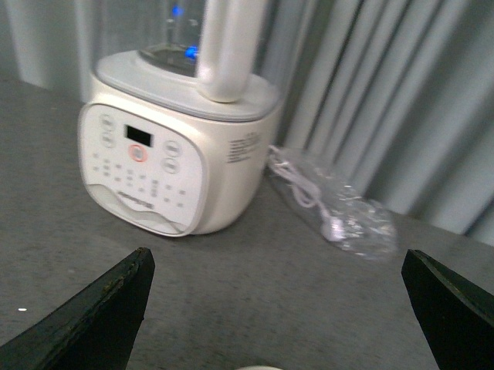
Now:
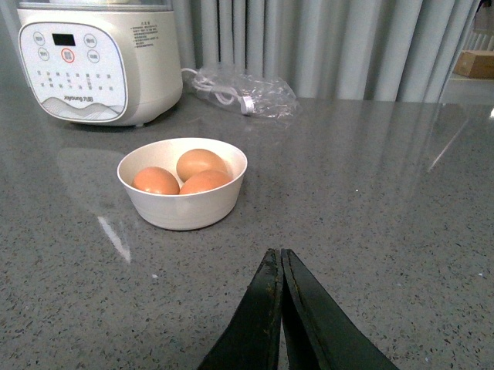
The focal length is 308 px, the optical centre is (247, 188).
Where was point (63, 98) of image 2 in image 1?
[116, 192]
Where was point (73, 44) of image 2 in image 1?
[149, 145]
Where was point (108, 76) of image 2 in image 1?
[181, 192]
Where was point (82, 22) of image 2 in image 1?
[170, 126]
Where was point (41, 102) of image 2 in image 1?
[86, 184]
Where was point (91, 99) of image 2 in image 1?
[151, 206]
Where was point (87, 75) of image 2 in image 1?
[155, 181]
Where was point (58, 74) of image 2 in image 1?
[118, 167]
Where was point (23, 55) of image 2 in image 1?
[83, 131]
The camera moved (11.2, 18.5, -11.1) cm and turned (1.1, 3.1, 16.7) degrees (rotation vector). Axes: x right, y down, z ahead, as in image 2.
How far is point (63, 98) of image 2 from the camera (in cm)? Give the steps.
Match in image 1: (116, 192)
Lens distortion: small
Corrected for the turn = (116, 192) rotated by (-1.1, -3.1, -16.7) degrees = (104, 239)
Parallax in y = 239 - 98 = 141 px
Pixels from centre = 239 - 188 = 51 px
Depth = (focal length * move down - pixels from centre * move ahead) / parallax = (308 * 18.5 - 51 * (-11.1)) / 141 = (5698 - (-566.1)) / 141 = 6264.1 / 141 = 44.4 cm
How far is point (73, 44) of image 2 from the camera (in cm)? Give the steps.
Match in image 1: (149, 145)
Lens distortion: small
Corrected for the turn = (149, 145) rotated by (-1.1, -3.1, -16.7) degrees = (123, 183)
Parallax in y = 183 - 44 = 139 px
Pixels from centre = 183 - 188 = -5 px
Depth = (focal length * move down - pixels from centre * move ahead) / parallax = (308 * 18.5 - (-5) * (-11.1)) / 139 = (5698 - 55.5) / 139 = 5642.5 / 139 = 40.6 cm
